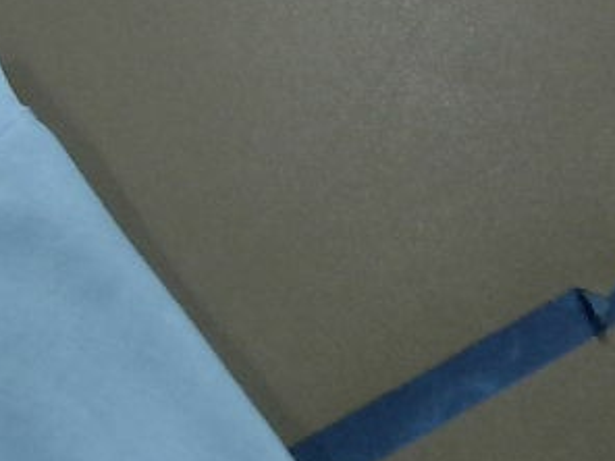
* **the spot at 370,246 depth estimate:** 19.6 centimeters
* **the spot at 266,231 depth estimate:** 20.0 centimeters
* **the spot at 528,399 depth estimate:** 18.1 centimeters
